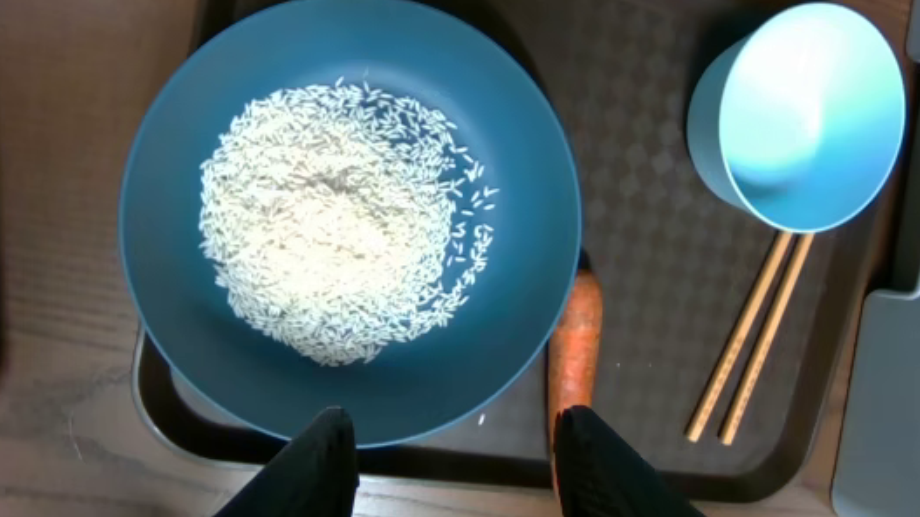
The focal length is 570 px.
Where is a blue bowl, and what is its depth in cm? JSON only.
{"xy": [384, 41], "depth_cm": 26.8}
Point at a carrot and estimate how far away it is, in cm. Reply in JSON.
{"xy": [575, 341], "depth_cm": 30.8}
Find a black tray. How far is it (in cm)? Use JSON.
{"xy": [617, 30], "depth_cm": 31.5}
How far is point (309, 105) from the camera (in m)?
0.282
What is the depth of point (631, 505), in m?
0.062
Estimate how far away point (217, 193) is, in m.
0.277
